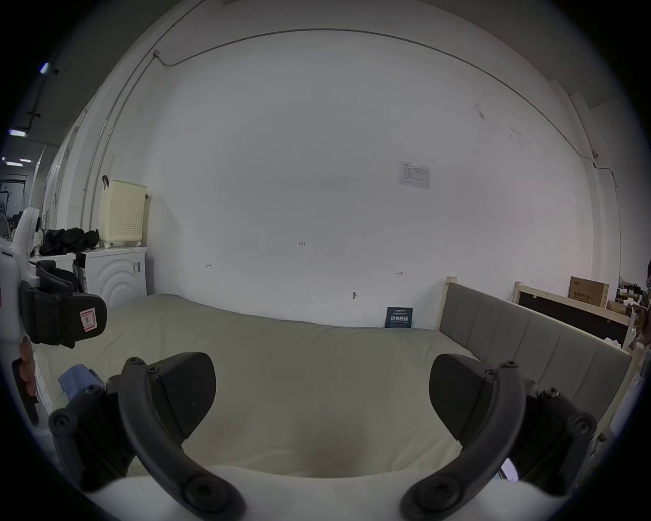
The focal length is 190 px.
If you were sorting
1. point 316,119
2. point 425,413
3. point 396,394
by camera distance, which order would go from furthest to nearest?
1. point 316,119
2. point 396,394
3. point 425,413

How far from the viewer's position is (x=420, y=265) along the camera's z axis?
112.3 centimetres

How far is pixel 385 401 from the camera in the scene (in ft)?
1.581

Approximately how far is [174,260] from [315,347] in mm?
1213

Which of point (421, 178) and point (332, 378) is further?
point (421, 178)

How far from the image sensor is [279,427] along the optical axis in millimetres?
362

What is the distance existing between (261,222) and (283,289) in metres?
0.435

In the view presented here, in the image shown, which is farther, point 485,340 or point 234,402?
point 485,340

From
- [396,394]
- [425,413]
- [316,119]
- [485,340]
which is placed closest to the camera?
[425,413]

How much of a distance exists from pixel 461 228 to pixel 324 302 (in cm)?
104.6

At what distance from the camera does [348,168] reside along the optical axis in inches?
42.76

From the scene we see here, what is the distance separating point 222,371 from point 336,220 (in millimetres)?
950

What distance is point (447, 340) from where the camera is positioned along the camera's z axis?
0.855 metres

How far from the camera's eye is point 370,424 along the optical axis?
39.0 centimetres

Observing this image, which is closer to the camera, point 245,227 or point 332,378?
point 332,378

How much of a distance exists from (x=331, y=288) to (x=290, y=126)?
3.567 feet

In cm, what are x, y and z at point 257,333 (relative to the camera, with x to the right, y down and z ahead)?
(-33.7, 36.1, 87.4)

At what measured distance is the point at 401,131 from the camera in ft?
3.438

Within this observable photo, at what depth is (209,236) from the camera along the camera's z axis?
1143mm

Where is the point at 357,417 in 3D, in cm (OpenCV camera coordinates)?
(9.0, 43.7, 42.0)

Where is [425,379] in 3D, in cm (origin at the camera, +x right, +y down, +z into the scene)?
(37.0, 43.9, 56.4)

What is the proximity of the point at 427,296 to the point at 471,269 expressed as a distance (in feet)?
1.328

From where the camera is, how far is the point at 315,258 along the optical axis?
3.733ft
